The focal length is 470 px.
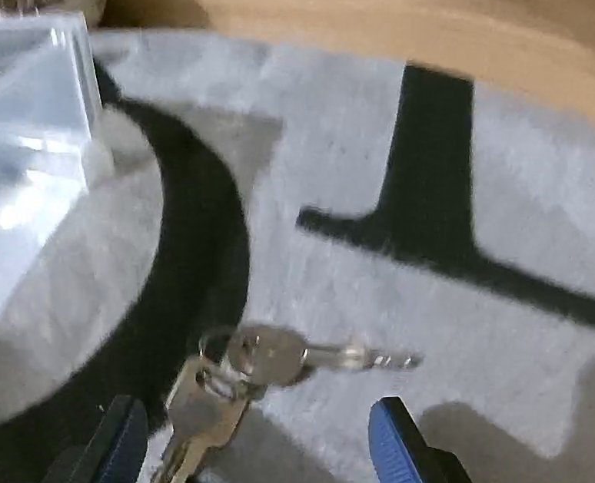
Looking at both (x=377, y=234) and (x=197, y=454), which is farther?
(x=377, y=234)

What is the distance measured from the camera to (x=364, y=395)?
0.144 meters

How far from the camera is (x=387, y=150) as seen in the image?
0.220 meters

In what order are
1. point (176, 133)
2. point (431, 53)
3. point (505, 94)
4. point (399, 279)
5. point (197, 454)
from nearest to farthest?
point (197, 454)
point (399, 279)
point (176, 133)
point (505, 94)
point (431, 53)

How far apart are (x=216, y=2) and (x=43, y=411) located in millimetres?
297

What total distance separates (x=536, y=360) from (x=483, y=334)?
24mm

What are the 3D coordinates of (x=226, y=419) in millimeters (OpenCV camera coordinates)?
(-21, 53, 135)

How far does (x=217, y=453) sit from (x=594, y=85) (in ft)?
1.108

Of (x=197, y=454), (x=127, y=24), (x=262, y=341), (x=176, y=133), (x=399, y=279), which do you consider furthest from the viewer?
(x=127, y=24)

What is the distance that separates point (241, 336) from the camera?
0.503 feet

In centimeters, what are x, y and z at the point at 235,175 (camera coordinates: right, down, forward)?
(-2.6, -2.9, 20.3)

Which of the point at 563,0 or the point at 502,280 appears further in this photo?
the point at 563,0

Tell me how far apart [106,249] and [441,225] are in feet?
0.446

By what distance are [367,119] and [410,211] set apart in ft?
0.205

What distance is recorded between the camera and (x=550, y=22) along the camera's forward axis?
0.265m

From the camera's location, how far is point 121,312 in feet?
0.513

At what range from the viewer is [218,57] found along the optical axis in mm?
266

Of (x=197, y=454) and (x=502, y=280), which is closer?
(x=197, y=454)

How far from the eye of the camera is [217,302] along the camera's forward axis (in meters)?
0.162

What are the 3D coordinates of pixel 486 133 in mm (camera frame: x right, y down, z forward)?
(100, -59, 233)

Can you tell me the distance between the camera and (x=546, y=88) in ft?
0.984

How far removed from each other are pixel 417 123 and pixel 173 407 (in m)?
0.180

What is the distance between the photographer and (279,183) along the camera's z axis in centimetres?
20.2
